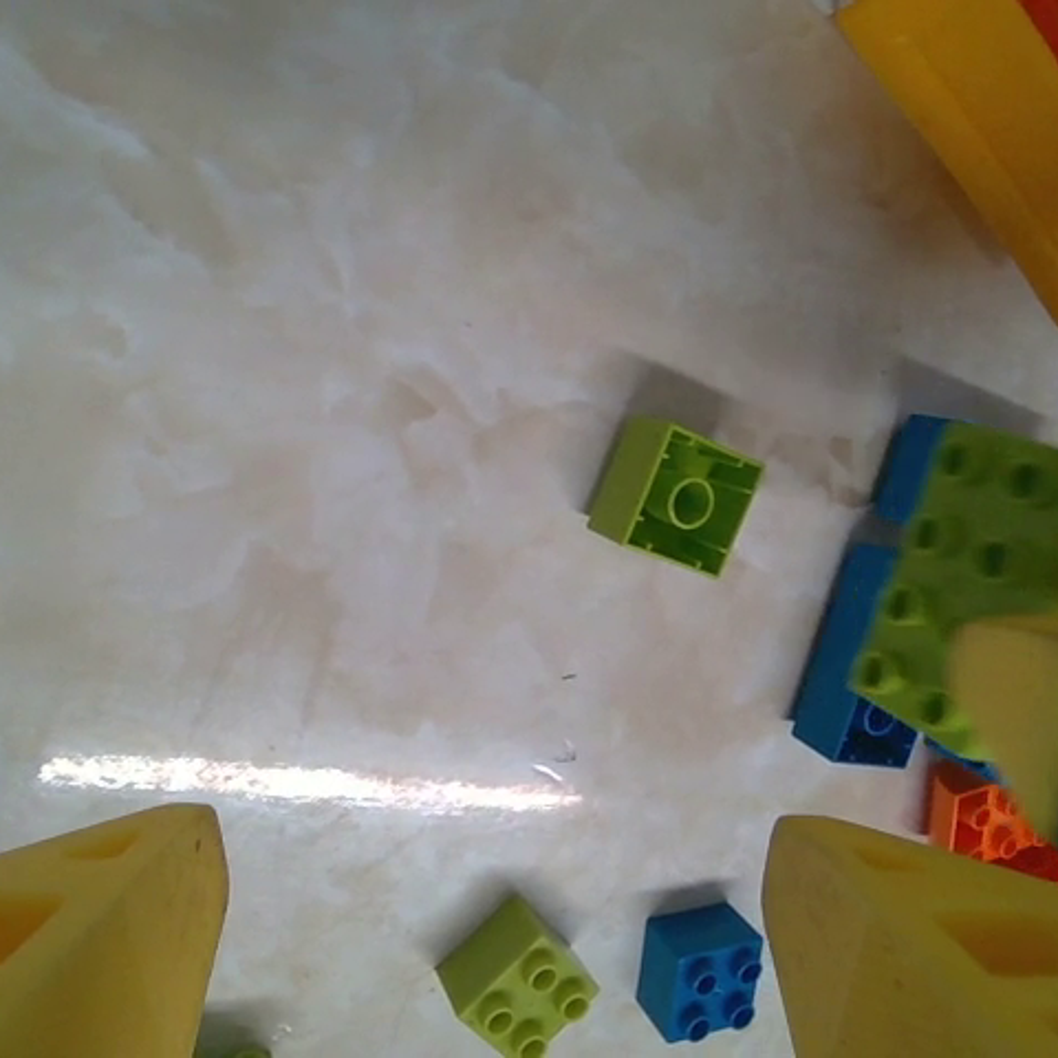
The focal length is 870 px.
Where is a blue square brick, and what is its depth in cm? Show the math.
Location: (699, 970)
Edge pixels: (640, 973), (759, 973)
Size in the image = 759 - 640 = 119 px
Physical size ≈ 3.7 cm
Distance from the camera = focal length · physical size / size in the image = 870 · 3.7 / 119 = 27.1 cm
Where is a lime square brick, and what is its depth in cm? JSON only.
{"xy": [516, 979], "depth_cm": 23.4}
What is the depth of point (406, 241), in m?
0.196
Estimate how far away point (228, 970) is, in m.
0.223
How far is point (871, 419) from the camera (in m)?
0.258
